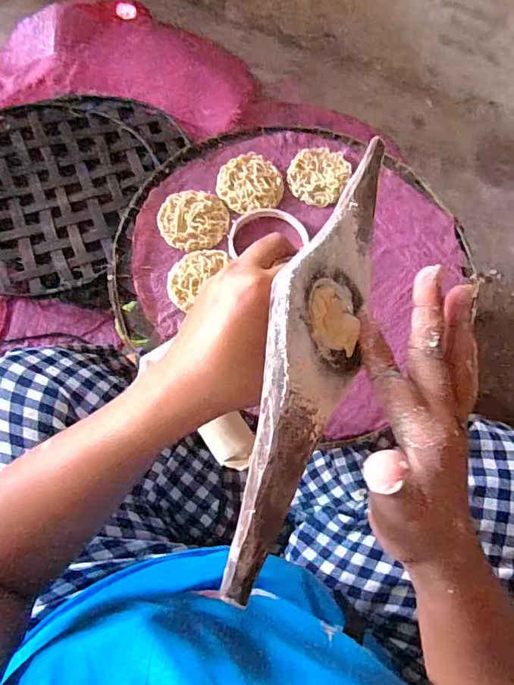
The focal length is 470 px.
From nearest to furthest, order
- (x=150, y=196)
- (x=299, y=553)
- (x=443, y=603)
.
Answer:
(x=443, y=603) → (x=299, y=553) → (x=150, y=196)

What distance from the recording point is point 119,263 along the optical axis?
500mm

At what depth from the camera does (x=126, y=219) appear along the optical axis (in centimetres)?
51.7

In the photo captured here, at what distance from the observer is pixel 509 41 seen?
0.781 m

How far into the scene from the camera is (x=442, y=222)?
1.744 feet

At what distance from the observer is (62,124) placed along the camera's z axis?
0.793 m

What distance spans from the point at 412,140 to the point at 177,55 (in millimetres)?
481

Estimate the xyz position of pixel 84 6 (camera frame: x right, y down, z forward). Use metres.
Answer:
(-0.329, -0.641, 0.894)

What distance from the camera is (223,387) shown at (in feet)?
0.831

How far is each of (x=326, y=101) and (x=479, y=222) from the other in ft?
1.219

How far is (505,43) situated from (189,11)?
2.105ft

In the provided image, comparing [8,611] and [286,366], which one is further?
[8,611]

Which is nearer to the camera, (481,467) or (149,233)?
(481,467)

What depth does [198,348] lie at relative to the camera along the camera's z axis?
257 mm

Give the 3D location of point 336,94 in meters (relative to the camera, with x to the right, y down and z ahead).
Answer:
(0.153, -0.481, 0.909)

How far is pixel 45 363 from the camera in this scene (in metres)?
0.475

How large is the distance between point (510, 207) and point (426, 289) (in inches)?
28.97

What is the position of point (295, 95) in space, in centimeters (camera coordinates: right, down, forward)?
(7.4, -48.1, 91.1)

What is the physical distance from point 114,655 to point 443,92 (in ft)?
3.296

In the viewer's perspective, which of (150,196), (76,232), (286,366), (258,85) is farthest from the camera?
(258,85)

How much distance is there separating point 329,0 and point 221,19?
0.247 meters

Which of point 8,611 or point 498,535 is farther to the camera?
point 498,535

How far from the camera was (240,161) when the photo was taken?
55.0 cm
